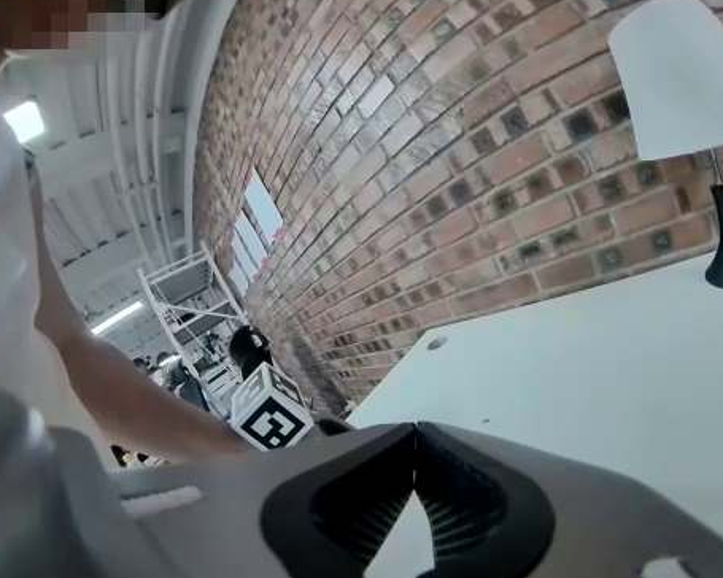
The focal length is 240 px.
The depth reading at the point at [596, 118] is 0.228 metres.
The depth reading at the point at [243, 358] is 1.166 metres.
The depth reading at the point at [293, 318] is 1.390 metres.
